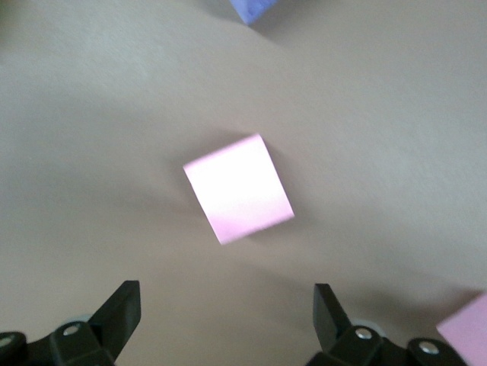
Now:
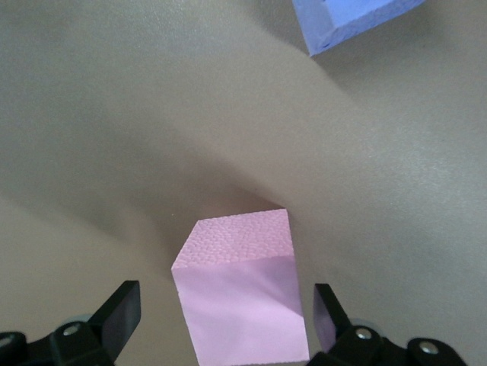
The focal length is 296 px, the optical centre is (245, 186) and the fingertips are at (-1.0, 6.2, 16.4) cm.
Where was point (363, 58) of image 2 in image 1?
[283, 18]
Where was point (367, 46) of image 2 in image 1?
[283, 10]
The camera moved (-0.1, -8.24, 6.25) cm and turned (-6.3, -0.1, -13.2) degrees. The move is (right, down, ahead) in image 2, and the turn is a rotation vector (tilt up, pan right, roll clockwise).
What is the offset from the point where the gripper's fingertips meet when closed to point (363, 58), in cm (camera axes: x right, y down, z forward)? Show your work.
Match in image 1: (283, 18)
Lens distortion: small
Corrected for the turn = (283, 18) rotated by (6.3, 0.1, 13.2) degrees = (330, -13)
Parallax in y = -13 - 58 = -71 px
Pixels from centre = -13 - 186 = -199 px
Depth = (focal length * move down - pixels from centre * move ahead) / parallax = (296 * (-8.24) - (-199) * 6.25) / (-71) = (-2439.04 - (-1243.75)) / (-71) = -1195.29 / (-71) = 16.8 cm
Right of the camera = (x - centre x) * depth / focal length = (363 - 245) * 16.8 / 296 = 6.7 cm
Down from the camera = (y - centre y) * depth / focal length = (58 - 186) * 16.8 / 296 = -7.3 cm
From the fingertips = (right, down, depth) - fingertips = (6.7, -7.3, 16.8) - (-1.0, 6.2, 16.4) = (7.7, -13.5, 0.4) cm
Between the fingers? no
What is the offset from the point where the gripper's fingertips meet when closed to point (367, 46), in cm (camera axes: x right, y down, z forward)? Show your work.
Match in image 1: (283, 10)
Lens distortion: small
Corrected for the turn = (283, 10) rotated by (6.3, 0.1, 13.2) degrees = (332, -22)
Parallax in y = -22 - 46 = -68 px
Pixels from centre = -22 - 186 = -208 px
Depth = (focal length * move down - pixels from centre * move ahead) / parallax = (296 * (-8.24) - (-208) * 6.25) / (-68) = (-2439.04 - (-1300)) / (-68) = -1139.04 / (-68) = 16.8 cm
Right of the camera = (x - centre x) * depth / focal length = (367 - 245) * 16.8 / 296 = 6.9 cm
Down from the camera = (y - centre y) * depth / focal length = (46 - 186) * 16.8 / 296 = -7.9 cm
From the fingertips = (right, down, depth) - fingertips = (6.9, -7.9, 16.8) - (-1.0, 6.2, 16.4) = (7.9, -14.1, 0.4) cm
Between the fingers? no
